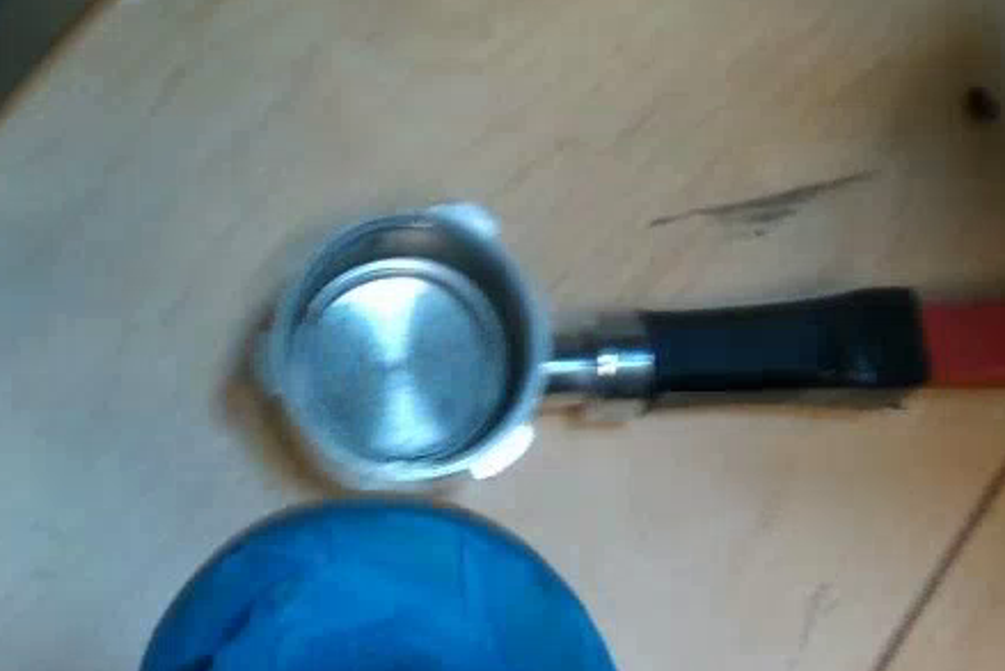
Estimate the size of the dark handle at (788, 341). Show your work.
Physical span ≈ 6.8 cm
Edges: (649, 344), (921, 339)
Span in pixels = √((921 - 649)² + (344 - 339)²) = 272 px
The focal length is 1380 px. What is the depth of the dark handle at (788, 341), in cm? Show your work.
Distance = focal length · physical span / span in pixels = 1380 · 6.8 / 272 = 34.5 cm
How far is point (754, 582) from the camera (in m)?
0.35
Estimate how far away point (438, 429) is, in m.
0.32
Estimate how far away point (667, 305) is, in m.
0.36
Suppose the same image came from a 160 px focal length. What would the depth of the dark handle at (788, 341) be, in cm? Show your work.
Distance = focal length · physical span / span in pixels = 160 · 6.8 / 272 = 4.0 cm
